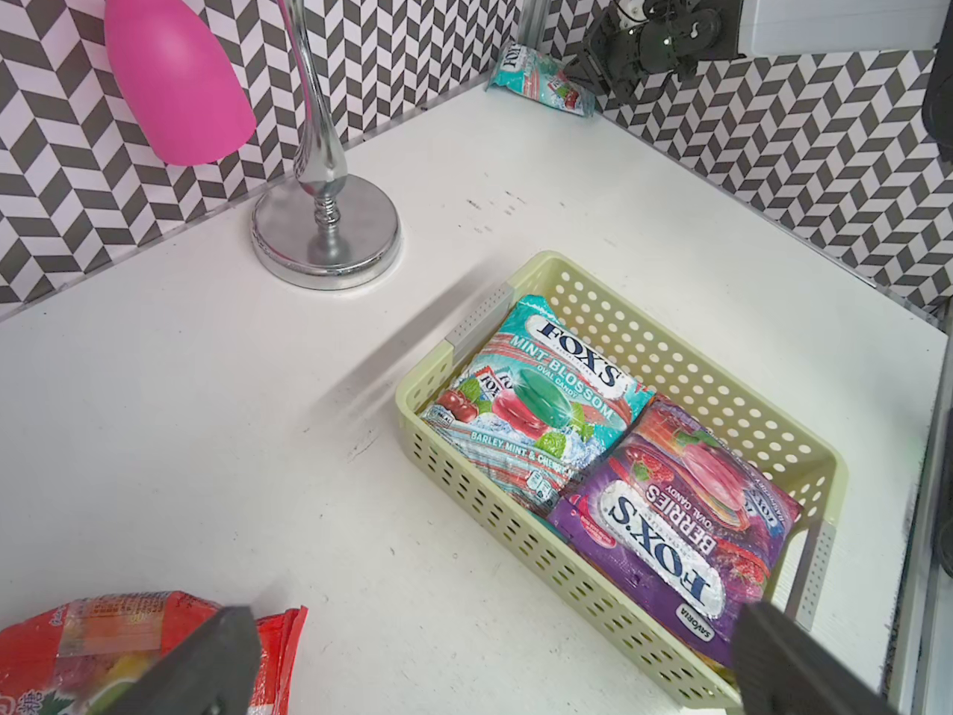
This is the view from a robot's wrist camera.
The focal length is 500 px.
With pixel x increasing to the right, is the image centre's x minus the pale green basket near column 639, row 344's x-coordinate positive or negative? negative
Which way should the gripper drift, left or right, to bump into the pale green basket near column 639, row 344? right
